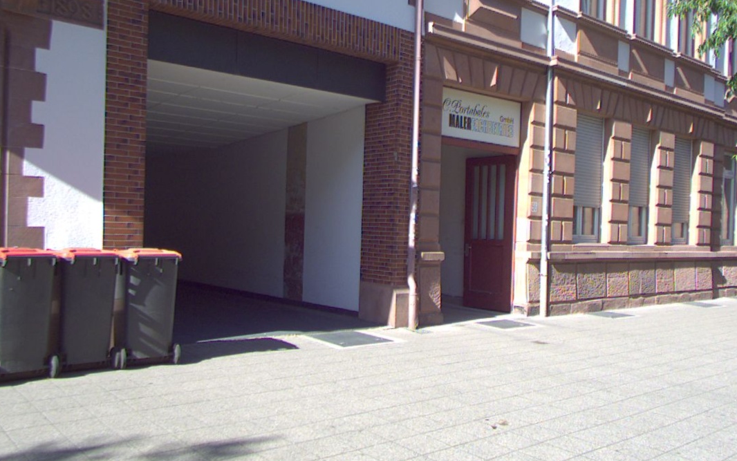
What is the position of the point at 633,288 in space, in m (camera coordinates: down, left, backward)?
(1.08, -5.09, -13.29)

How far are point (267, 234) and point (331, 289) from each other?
2024 millimetres

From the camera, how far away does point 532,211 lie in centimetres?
1142

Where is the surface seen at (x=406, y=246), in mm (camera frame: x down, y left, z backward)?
(216, -535, -9567)

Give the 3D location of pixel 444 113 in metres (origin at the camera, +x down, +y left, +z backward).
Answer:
(-1.68, -1.12, -10.29)

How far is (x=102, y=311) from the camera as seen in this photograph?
605 centimetres

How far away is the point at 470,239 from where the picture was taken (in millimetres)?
12334

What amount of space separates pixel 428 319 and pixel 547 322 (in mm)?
1892

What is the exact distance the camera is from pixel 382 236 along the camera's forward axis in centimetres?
964

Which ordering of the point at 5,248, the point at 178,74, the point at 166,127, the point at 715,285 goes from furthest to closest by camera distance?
the point at 715,285, the point at 166,127, the point at 178,74, the point at 5,248

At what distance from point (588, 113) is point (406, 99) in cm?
470

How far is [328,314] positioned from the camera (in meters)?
9.87

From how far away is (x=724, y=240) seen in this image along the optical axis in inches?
650

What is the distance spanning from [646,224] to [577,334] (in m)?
5.85

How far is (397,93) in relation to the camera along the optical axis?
9449mm

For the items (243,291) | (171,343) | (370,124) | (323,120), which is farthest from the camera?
(243,291)

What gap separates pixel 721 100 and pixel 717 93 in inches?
20.7

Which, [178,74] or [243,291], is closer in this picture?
[178,74]

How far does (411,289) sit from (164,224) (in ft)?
26.3

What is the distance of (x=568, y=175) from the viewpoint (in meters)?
11.9

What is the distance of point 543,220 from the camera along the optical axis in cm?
1157

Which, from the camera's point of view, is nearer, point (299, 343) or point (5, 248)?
point (5, 248)

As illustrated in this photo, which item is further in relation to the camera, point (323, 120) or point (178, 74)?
point (323, 120)
